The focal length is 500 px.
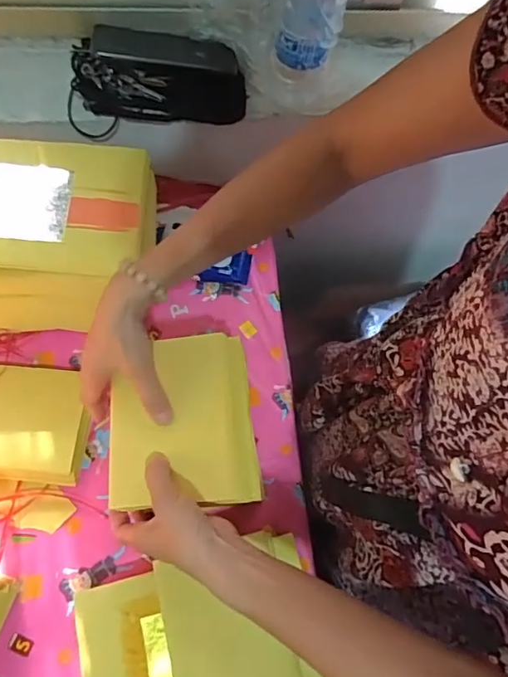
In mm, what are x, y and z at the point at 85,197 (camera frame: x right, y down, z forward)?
(-180, -151, 517)

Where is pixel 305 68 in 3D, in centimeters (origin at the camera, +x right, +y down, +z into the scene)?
(5.7, -31.0, 56.3)

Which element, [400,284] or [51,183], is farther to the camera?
[400,284]

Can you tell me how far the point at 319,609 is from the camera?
1.153ft

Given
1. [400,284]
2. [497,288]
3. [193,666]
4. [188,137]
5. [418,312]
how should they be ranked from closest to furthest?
[497,288] < [418,312] < [193,666] < [188,137] < [400,284]

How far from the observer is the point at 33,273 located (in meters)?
0.49

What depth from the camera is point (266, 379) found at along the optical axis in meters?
0.64

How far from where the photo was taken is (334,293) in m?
1.12

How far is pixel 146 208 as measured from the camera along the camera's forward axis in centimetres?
53.1

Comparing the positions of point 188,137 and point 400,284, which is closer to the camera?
point 188,137

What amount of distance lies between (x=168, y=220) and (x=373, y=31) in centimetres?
35.7

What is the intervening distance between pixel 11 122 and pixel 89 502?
46.1cm

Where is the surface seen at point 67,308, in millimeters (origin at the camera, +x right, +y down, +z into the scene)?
(-215, -36, 562)

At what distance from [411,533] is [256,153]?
504 mm

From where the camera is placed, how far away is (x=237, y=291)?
2.210 feet

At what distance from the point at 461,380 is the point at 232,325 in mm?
408

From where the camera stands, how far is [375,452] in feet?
1.46

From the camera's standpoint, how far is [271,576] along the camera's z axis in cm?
37.5

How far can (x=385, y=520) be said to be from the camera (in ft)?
1.41

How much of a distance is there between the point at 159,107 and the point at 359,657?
569mm

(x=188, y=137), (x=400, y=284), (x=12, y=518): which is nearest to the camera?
(x=12, y=518)

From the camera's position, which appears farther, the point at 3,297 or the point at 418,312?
the point at 3,297

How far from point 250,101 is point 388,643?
1.894ft
